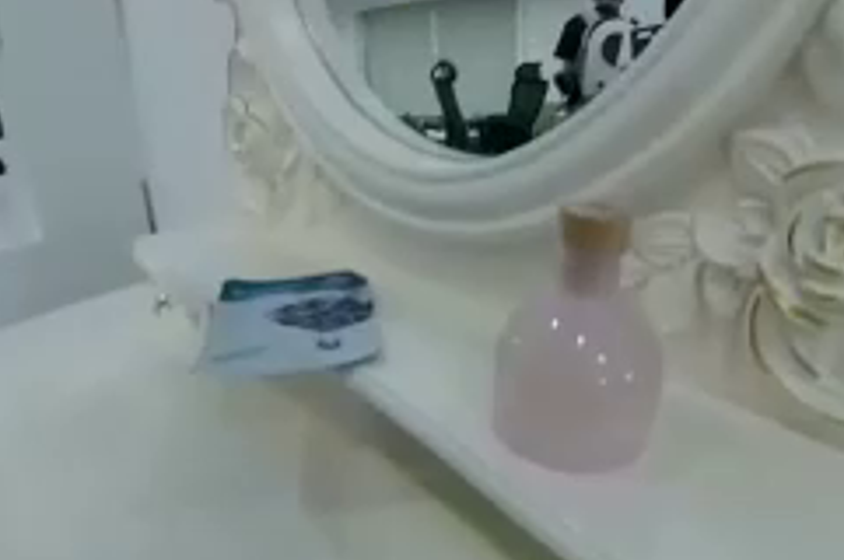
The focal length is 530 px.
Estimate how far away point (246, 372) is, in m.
0.291
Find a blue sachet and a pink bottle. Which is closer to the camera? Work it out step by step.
Blue sachet: pixel (292, 323), depth ≈ 34.7 cm
Pink bottle: pixel (579, 358), depth ≈ 21.0 cm
Compare the depths: 21.0 < 34.7
Closer to the camera: pink bottle
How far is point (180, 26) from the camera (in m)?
0.737
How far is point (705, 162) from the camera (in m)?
0.219
